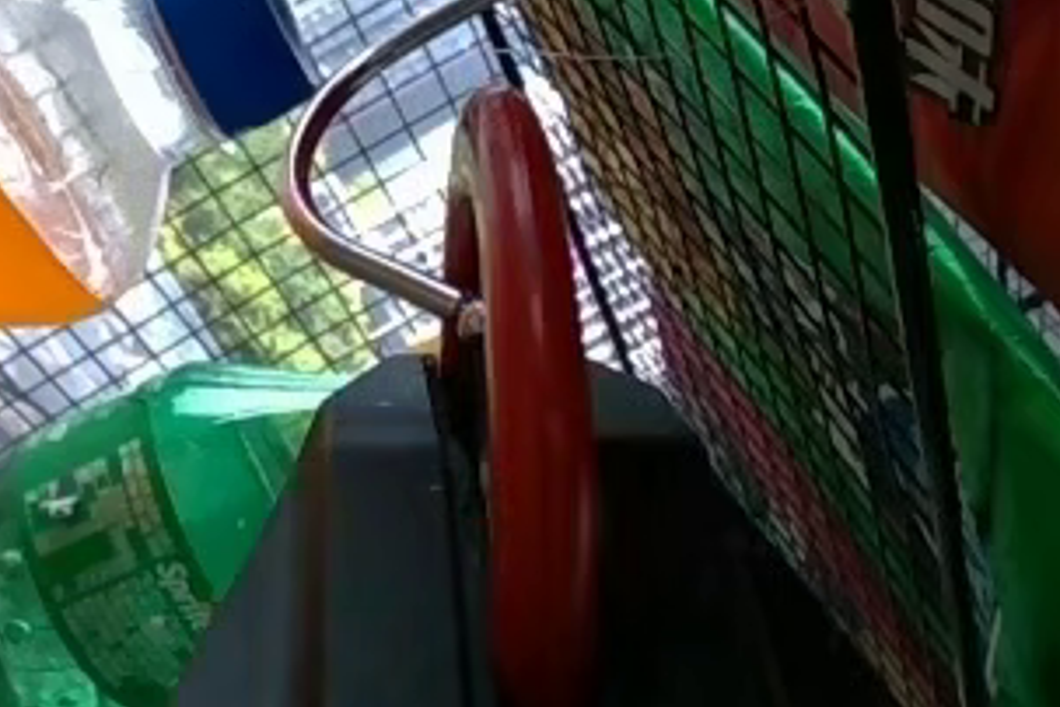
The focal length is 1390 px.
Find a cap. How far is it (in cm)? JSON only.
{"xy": [225, 15], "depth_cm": 18.9}
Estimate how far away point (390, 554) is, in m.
0.067
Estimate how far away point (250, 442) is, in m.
0.262
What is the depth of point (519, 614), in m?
0.064
